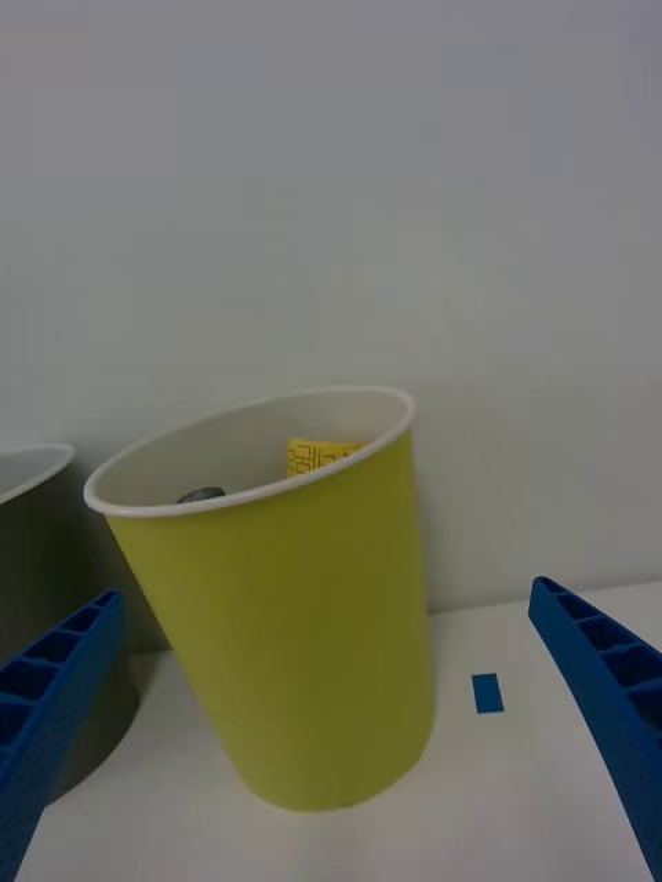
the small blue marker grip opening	1.8 cm
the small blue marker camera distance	40.2 cm
